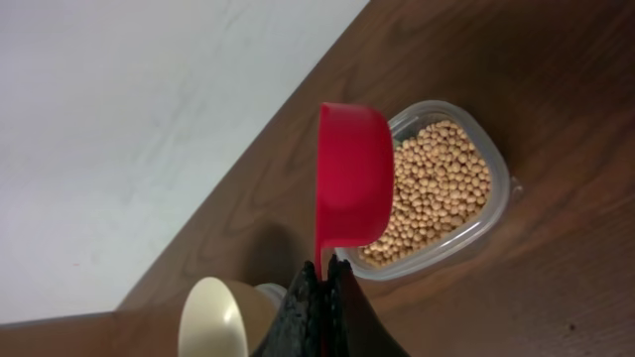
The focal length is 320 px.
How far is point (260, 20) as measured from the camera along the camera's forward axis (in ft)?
1.307

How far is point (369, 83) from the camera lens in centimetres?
40.2

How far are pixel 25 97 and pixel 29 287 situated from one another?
23.30 inches

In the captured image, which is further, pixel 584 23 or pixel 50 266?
pixel 50 266

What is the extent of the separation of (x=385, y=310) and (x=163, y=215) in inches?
20.43

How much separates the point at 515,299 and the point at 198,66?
0.432 metres

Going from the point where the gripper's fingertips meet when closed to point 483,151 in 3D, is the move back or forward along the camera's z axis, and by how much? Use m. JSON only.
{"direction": "forward", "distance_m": 0.133}

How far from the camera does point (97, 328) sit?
96.0 cm

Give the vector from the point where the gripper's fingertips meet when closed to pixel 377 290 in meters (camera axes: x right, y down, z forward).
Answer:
(0.068, 0.088, 0.252)

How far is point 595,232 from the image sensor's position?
228mm

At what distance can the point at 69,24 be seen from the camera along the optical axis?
339 millimetres

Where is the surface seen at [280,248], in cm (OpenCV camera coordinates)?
(-5.0, 10.5, 47.4)

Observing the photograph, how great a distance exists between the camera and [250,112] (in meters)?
0.517

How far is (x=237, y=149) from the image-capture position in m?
0.579

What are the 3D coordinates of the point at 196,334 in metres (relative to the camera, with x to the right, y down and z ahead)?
(-0.163, 0.218, 0.442)

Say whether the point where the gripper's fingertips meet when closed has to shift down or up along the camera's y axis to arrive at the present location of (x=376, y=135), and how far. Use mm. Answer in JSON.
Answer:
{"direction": "up", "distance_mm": 47}

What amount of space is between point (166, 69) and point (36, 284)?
0.684 metres

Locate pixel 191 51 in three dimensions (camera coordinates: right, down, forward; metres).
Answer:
(-0.155, -0.159, 0.404)

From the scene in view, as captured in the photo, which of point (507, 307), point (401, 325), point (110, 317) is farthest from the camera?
point (110, 317)

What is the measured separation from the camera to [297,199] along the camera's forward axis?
466 mm

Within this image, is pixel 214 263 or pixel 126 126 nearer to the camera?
pixel 126 126

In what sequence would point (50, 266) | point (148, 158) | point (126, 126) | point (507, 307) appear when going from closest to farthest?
1. point (507, 307)
2. point (126, 126)
3. point (148, 158)
4. point (50, 266)

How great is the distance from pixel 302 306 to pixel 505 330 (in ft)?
0.846

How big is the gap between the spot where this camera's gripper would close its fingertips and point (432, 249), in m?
0.168

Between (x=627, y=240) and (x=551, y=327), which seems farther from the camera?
(x=551, y=327)

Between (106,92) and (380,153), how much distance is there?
442 millimetres

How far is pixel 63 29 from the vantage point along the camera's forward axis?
341 mm
